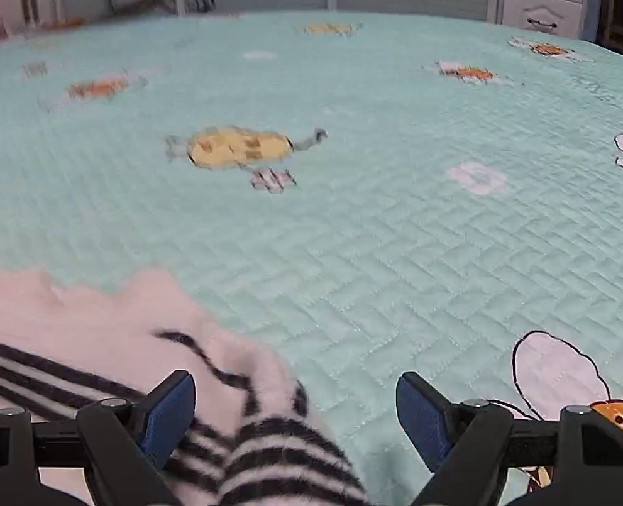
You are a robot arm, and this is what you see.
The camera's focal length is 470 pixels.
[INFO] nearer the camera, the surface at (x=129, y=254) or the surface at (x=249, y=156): the surface at (x=129, y=254)
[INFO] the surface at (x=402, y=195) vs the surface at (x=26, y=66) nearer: the surface at (x=402, y=195)
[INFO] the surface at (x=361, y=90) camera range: 518 mm
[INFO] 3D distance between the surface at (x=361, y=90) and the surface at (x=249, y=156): 205 mm
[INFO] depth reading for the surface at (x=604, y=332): 219 mm
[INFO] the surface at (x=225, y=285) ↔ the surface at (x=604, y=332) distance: 211 mm
